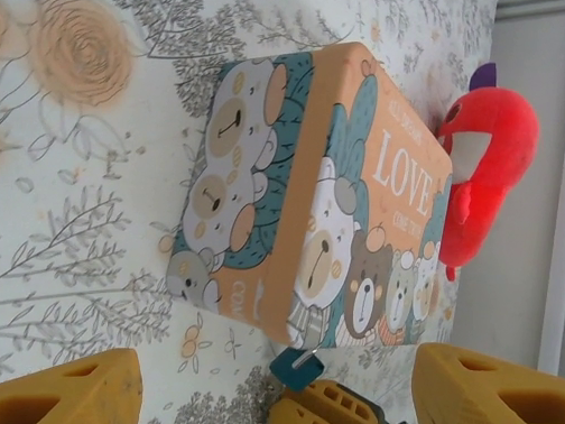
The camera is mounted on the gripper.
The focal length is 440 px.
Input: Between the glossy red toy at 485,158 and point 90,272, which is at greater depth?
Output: It's the glossy red toy at 485,158.
